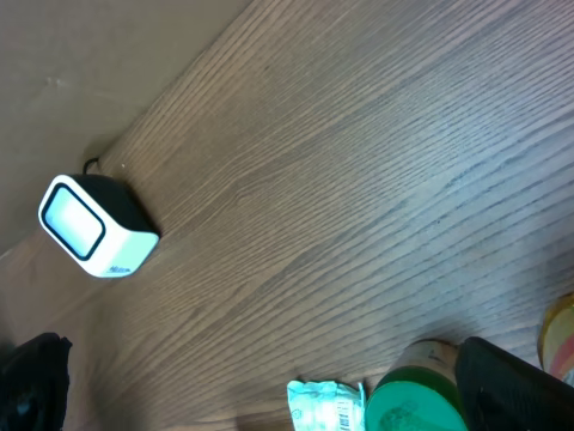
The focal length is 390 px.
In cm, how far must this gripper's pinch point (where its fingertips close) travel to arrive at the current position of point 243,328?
33.8

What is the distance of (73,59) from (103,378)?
0.44 metres

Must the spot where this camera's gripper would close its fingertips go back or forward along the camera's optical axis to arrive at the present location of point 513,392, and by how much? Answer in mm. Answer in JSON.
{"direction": "back", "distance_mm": 19}

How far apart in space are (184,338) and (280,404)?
0.467 feet

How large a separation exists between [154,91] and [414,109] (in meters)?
0.31

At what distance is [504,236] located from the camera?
0.952 feet

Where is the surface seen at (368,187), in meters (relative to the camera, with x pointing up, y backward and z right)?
(0.024, -0.340, 0.071)

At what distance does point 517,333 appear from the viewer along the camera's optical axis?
0.29 meters

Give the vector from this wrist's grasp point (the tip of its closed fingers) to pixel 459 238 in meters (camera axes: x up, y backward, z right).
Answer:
(0.016, -0.210, 0.137)

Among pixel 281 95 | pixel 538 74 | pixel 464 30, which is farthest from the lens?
pixel 281 95

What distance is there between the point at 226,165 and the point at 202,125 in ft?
0.19

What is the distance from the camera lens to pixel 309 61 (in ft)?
1.19

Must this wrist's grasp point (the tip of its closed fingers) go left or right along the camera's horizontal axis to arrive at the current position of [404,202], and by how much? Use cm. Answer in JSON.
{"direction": "right", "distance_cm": 10.1}

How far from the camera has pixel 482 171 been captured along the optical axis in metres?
0.30

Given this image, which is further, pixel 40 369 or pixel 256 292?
pixel 256 292

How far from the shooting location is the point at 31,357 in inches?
3.07

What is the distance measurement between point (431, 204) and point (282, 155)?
0.481 ft

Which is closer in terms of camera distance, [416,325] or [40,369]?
[40,369]

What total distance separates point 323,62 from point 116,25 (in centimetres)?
19.6

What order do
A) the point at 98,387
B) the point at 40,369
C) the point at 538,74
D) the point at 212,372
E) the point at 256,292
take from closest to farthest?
the point at 40,369, the point at 538,74, the point at 256,292, the point at 212,372, the point at 98,387

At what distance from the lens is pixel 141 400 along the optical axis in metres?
0.51

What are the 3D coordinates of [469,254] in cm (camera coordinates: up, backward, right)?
(-3.0, -30.2, 13.9)

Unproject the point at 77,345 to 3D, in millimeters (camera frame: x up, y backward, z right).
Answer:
(-203, -590, -328)

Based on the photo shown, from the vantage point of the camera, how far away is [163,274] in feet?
1.58

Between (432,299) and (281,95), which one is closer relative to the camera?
(432,299)

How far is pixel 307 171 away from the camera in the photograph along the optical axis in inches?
14.55

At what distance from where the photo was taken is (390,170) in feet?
1.08
